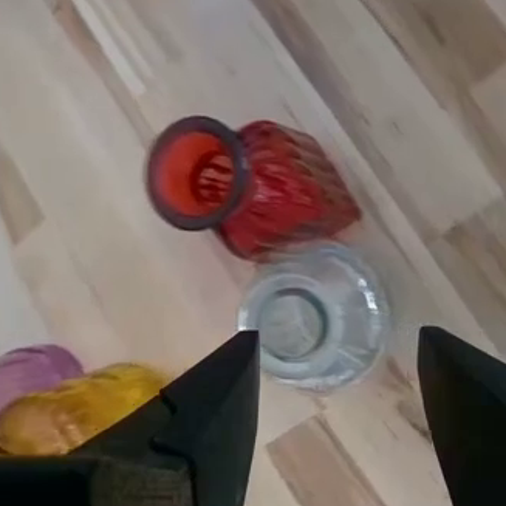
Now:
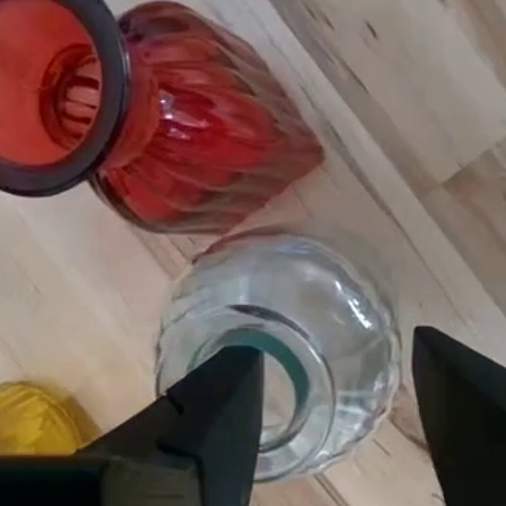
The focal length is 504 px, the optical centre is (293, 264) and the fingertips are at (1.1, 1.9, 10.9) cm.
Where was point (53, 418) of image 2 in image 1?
[148, 389]
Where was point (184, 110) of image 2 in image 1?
[269, 186]
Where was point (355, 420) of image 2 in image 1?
[352, 366]
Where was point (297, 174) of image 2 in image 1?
[340, 226]
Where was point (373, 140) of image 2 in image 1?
[395, 203]
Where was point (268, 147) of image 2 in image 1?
[319, 209]
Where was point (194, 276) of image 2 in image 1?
[265, 279]
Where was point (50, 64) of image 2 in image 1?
[199, 160]
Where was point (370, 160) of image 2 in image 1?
[392, 217]
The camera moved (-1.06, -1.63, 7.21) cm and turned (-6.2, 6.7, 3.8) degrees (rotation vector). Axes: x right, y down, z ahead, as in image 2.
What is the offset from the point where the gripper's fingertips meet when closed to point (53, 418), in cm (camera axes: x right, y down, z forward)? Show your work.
In image 1: (148, 389)
Lens distortion: small
With the camera's turn undone = (148, 389) rotated by (6.2, -6.7, -3.8) degrees = (93, 348)
Parallax in y = 348 - 418 = -70 px
Pixels from centre = 348 - 264 = 84 px
Depth = (focal length * move down - pixels from centre * move ahead) / parallax = (504 * (-1.63) - 84 * 7.21) / (-70) = (-821.52 - 605.64) / (-70) = -1427.16 / (-70) = 20.4 cm
Right of the camera = (x - centre x) * depth / focal length = (53 - 293) * 20.4 / 504 = -9.7 cm
Down from the camera = (y - centre y) * depth / focal length = (418 - 264) * 20.4 / 504 = 6.2 cm
Offset = (right, down, depth) - fingertips = (-9.7, 6.2, 20.4) - (1.1, 1.9, 10.9) = (-10.8, 4.3, 9.5) cm
Between the fingers? no
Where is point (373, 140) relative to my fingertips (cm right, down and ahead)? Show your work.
In image 1: (395, 203)
Lens distortion: small
With the camera's turn undone = (395, 203) rotated by (6.2, -6.7, -3.8) degrees = (330, 143)
Parallax in x = 330 - 373 = -43 px
Pixels from centre = 330 - 293 = 37 px
Depth = (focal length * move right - pixels from centre * move ahead) / parallax = (504 * (-1.06) - 37 * 7.21) / (-43) = (-534.24 - 266.77) / (-43) = -801.01 / (-43) = 18.6 cm
Right of the camera = (x - centre x) * depth / focal length = (373 - 293) * 18.6 / 504 = 3.0 cm
Down from the camera = (y - centre y) * depth / focal length = (140 - 264) * 18.6 / 504 = -4.6 cm
Offset = (right, down, depth) - fingertips = (3.0, -4.6, 18.6) - (1.1, 1.9, 10.9) = (1.9, -6.5, 7.7) cm
Between the fingers? no
